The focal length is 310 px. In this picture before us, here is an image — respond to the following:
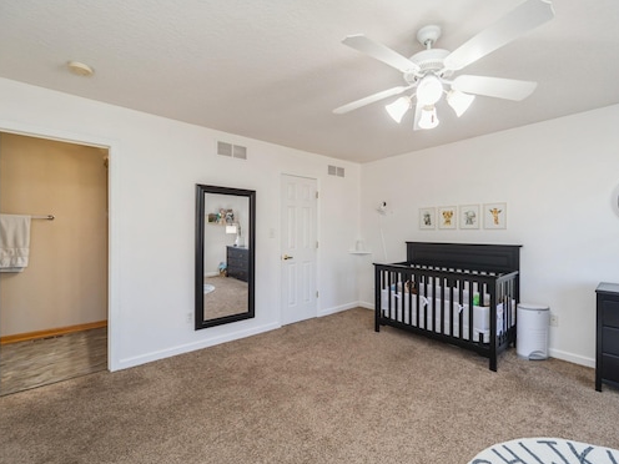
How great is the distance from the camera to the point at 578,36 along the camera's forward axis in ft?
5.17

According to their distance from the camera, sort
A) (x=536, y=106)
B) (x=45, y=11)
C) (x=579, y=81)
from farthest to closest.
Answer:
(x=536, y=106)
(x=579, y=81)
(x=45, y=11)

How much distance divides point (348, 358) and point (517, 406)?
1417 mm

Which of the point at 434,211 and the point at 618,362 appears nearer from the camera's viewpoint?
the point at 618,362

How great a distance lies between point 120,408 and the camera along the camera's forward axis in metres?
2.34

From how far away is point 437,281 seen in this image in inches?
128

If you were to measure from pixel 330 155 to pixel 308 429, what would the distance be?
338 cm

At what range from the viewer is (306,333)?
3.75 m

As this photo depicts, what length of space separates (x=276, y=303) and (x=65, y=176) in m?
3.01

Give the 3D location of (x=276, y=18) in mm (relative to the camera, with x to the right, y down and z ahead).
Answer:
(-161, -1112, 1596)

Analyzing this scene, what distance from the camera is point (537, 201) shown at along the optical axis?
2.95 m

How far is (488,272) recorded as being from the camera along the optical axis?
3255 mm

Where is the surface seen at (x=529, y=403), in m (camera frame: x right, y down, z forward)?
(1.60, 1.24, 2.11)

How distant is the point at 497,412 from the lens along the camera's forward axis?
204cm

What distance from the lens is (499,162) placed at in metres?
3.22

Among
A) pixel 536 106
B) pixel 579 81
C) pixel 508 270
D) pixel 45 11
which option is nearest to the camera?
pixel 45 11

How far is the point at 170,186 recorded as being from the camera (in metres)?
3.20

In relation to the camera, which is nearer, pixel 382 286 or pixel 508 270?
pixel 508 270

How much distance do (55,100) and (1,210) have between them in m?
1.97

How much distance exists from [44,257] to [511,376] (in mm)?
5132

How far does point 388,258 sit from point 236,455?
3.27 m

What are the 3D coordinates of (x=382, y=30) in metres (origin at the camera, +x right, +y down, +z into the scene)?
(0.41, -1.11, 1.63)

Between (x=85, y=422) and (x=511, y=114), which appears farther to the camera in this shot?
(x=511, y=114)
